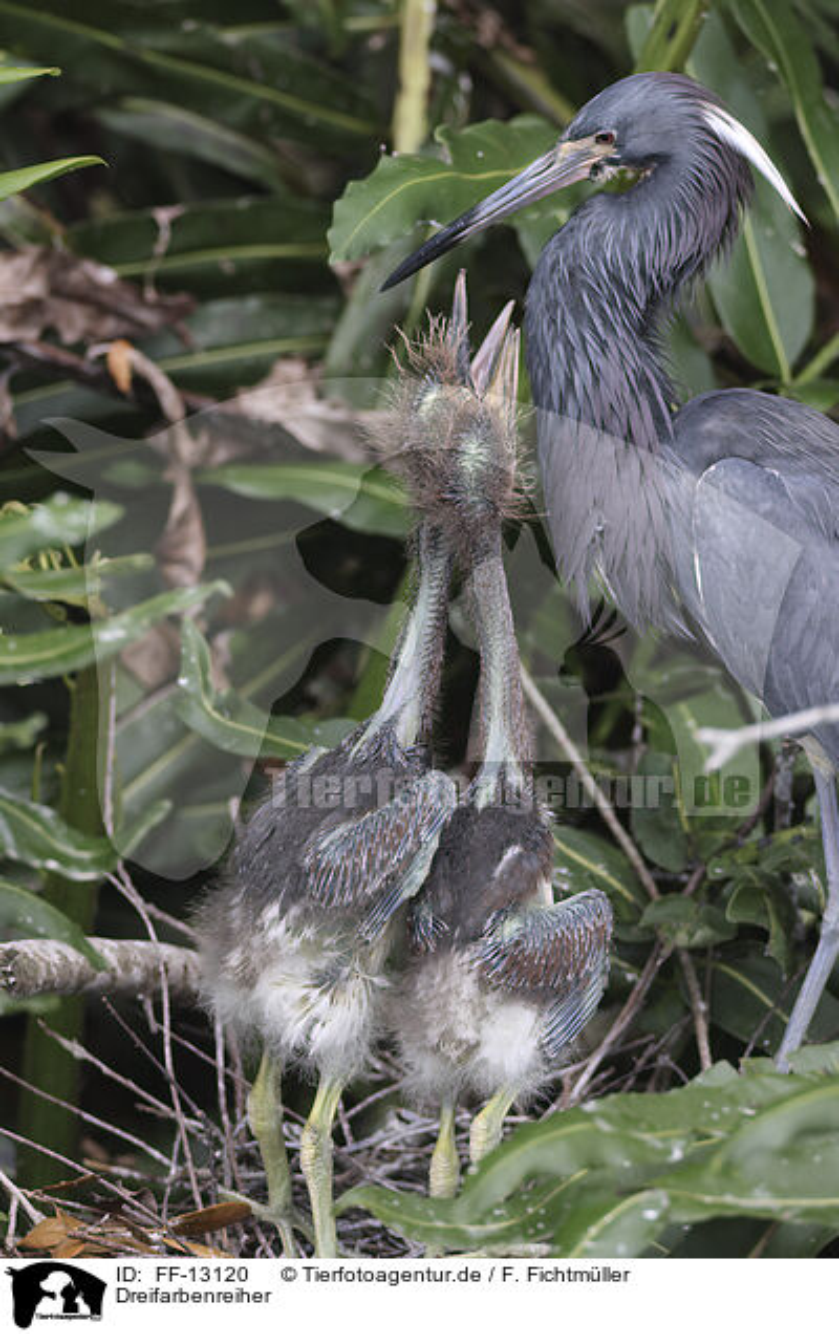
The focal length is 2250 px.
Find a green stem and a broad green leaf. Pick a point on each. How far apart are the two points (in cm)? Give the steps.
Green stem: pixel (80, 911), depth: about 136.9 cm
Broad green leaf: pixel (764, 238), depth: about 142.6 cm
Difference across the image: about 59.8 cm
Depth difference = 142.6 - 136.9 = 5.7 cm
Distance = sqrt(difference across the image^2 + depth difference^2) = sqrt(59.8^2 + 5.7^2) = 60.1 cm
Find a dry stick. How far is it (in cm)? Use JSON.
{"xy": [628, 852], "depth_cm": 135.6}
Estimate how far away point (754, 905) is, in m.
1.249
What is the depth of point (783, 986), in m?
1.302
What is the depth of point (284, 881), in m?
1.083
